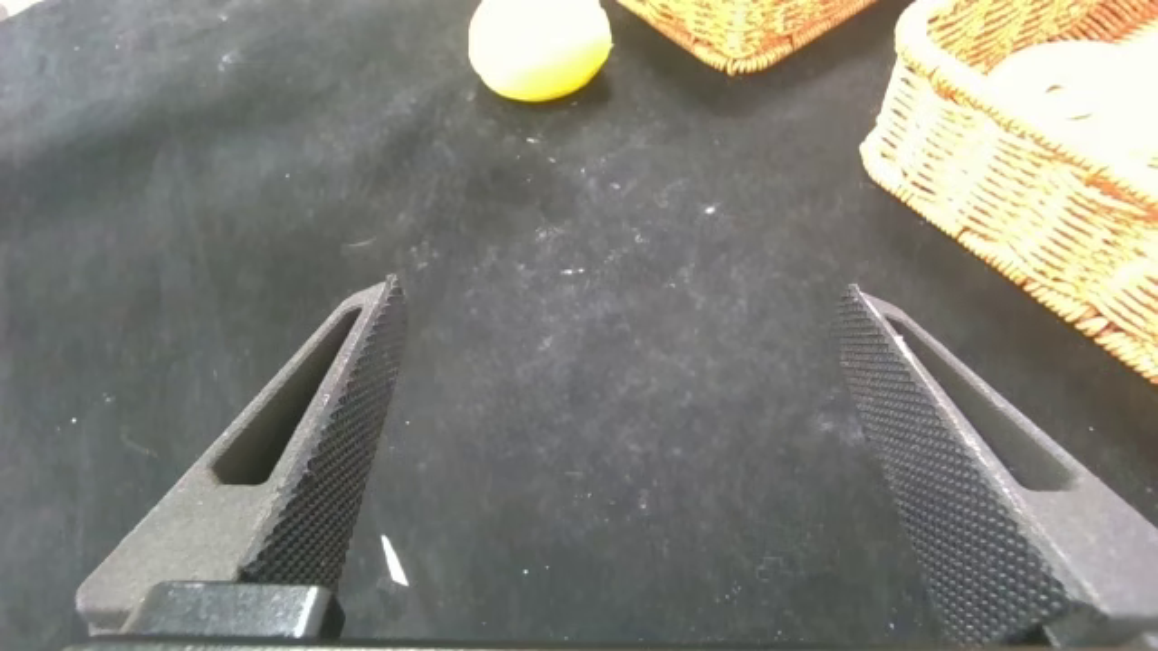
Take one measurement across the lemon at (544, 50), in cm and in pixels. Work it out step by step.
True size ≈ 8.1 cm
Edges: (469, 50), (608, 50)
Size in pixels = 608 − 469 = 139 px
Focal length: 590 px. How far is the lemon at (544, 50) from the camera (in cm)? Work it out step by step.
Distance = focal length × true size / size in pixels = 590 × 8.1 / 139 = 34.4 cm
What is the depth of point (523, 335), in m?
0.28
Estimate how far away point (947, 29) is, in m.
0.25
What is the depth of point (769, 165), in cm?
30.0
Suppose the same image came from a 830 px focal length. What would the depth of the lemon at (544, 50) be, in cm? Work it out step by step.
Distance = focal length × true size / size in pixels = 830 × 8.1 / 139 = 48.4 cm
